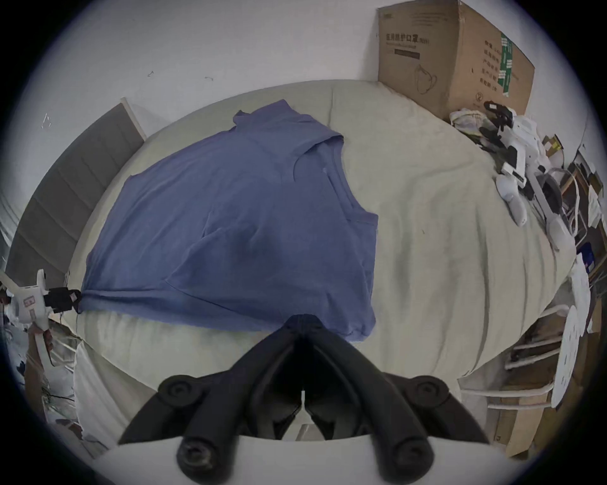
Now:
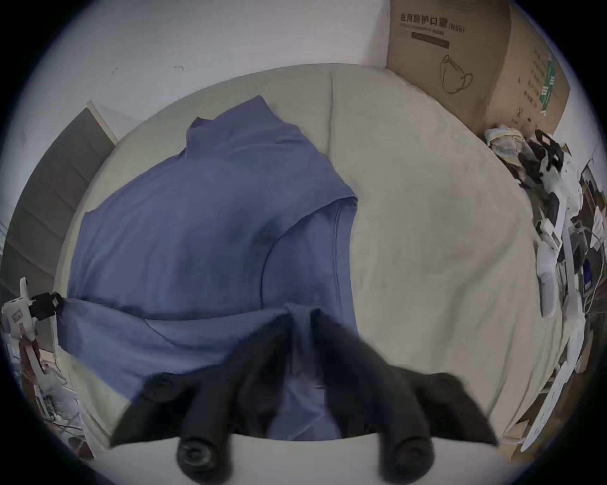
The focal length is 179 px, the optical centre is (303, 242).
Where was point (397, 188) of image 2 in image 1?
[368, 137]
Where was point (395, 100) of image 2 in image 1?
[376, 101]
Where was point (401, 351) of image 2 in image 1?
[376, 195]
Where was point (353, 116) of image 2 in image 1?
[344, 110]
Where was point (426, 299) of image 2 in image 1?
[388, 176]
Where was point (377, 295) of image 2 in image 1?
[357, 172]
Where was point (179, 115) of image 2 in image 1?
[214, 114]
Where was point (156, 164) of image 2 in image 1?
[206, 138]
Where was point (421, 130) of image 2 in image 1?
[392, 115]
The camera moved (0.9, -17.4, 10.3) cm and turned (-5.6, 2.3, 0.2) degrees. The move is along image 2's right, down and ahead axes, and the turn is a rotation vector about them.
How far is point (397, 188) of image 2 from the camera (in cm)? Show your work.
Same point in image 1: (368, 137)
Lens distortion: too large to triangulate
Estimated depth ≈ 18.1 cm
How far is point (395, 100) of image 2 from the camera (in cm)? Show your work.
Same point in image 1: (376, 101)
Lens distortion: too large to triangulate
Estimated depth ≈ 29.1 cm
